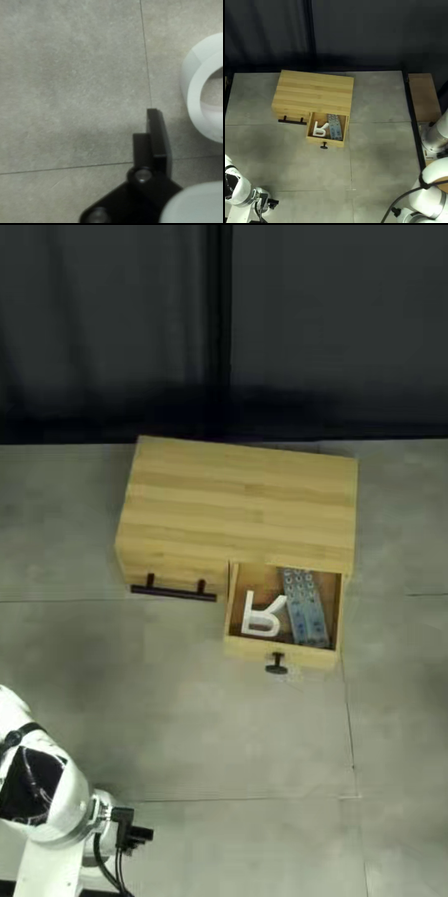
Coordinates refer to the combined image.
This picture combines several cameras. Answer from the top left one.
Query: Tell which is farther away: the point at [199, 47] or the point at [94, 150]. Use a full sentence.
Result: Looking at the point at [199, 47] and the point at [94, 150], the one further back is the point at [94, 150].
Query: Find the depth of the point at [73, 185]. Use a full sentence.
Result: The camera is separated from the point at [73, 185] by 24.4 cm.
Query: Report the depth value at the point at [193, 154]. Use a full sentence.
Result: The image puts the point at [193, 154] at a depth of 22.0 cm.
